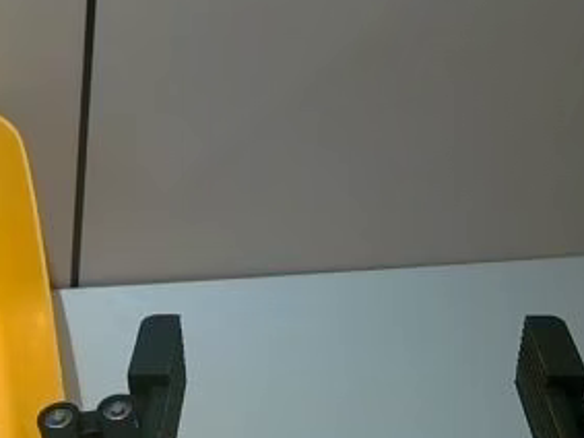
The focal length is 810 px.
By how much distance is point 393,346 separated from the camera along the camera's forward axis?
1.536 ft

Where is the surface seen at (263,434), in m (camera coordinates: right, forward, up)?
(-0.014, 0.408, -0.107)

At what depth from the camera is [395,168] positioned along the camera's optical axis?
1.502 feet

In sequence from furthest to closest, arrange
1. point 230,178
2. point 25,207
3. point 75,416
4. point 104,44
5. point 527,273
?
point 527,273 → point 230,178 → point 104,44 → point 25,207 → point 75,416

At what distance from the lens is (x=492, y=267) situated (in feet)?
1.76

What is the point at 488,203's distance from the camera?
500mm

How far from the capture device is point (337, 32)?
386 mm

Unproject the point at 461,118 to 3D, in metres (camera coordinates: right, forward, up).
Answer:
(0.094, 0.445, 0.055)

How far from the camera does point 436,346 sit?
0.47 m

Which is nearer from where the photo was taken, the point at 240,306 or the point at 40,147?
the point at 40,147

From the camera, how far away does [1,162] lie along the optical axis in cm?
36.2

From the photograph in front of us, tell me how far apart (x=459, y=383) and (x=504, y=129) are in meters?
0.15

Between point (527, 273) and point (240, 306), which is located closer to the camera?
point (240, 306)

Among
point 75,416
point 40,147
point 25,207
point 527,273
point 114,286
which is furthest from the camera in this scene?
point 527,273

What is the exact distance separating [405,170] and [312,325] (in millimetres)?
103

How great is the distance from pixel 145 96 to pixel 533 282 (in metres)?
0.29

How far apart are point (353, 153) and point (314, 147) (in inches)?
0.96

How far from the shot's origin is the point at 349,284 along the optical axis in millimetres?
499

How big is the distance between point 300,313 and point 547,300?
0.17 metres

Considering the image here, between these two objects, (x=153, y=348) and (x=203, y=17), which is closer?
(x=153, y=348)

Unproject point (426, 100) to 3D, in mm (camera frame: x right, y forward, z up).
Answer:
(72, 430, 64)

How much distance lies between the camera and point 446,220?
1.635 feet

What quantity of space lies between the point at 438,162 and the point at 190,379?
0.598 feet
